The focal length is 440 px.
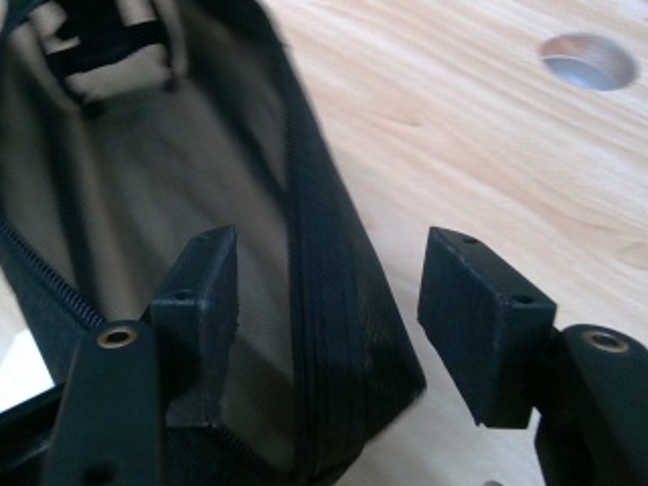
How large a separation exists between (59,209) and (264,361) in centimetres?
10.2

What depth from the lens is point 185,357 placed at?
0.07 metres

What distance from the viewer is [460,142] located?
212 mm

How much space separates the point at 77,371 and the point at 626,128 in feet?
0.83

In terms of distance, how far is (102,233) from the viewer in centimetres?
17.1

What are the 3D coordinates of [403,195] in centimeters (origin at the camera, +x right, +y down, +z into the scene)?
(3.4, -2.1, 19.4)

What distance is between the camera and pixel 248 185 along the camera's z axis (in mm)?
189

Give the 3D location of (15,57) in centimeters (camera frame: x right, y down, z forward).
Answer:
(-11.4, -6.9, 15.2)

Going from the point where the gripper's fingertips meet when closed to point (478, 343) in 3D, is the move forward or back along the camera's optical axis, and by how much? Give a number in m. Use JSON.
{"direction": "back", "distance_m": 0.031}

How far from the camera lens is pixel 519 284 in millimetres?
80

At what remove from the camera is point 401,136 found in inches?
8.35

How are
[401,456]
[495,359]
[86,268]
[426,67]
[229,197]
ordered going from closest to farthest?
[495,359]
[401,456]
[86,268]
[229,197]
[426,67]

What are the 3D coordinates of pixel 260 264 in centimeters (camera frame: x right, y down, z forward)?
(-2.5, 0.8, 17.1)

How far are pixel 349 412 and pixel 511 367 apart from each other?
0.03m

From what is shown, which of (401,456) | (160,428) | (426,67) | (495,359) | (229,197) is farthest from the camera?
(426,67)

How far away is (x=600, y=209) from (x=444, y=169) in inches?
2.61

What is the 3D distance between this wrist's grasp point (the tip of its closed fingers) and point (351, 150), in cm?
10.7

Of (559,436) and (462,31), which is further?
(462,31)

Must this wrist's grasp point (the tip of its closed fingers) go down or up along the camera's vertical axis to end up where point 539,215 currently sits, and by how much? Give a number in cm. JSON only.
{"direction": "up", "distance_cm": 2.0}

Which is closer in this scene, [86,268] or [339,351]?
[339,351]

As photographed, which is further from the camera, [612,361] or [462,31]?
[462,31]

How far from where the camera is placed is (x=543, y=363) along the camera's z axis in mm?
75

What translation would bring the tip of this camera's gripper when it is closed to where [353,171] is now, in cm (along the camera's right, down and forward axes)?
(1.4, -4.1, 8.7)

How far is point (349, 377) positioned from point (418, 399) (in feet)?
0.21

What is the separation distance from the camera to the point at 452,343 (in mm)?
90

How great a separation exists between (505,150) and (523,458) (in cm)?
13.1

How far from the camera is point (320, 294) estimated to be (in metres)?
0.10
